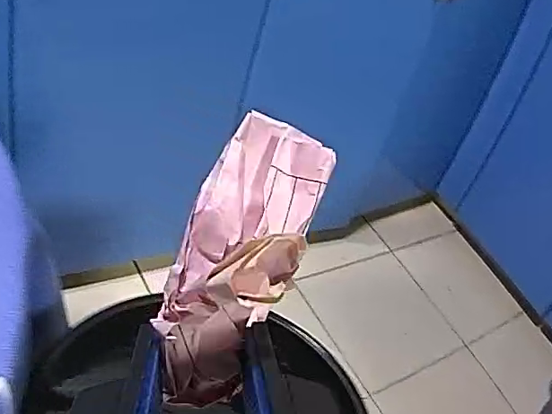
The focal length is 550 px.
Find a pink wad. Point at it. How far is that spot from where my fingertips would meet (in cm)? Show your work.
Where the fingertips would meet: at (206, 352), depth: about 12.9 cm
Pink wad: at (244, 240), depth: about 13.8 cm
Ahead = object depth - fingertip depth = 13.8 - 12.9 = 0.9 cm
Right of the fingertips: about 0.9 cm
Down from the fingertips: about -2.6 cm
Total distance = sqrt(ahead^2 + right^2 + down^2) = sqrt(0.9^2 + 0.9^2 + (-2.6)^2) = 2.9 cm
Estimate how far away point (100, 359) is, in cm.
36.9
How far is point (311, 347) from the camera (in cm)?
37.3
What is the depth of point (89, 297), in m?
1.01
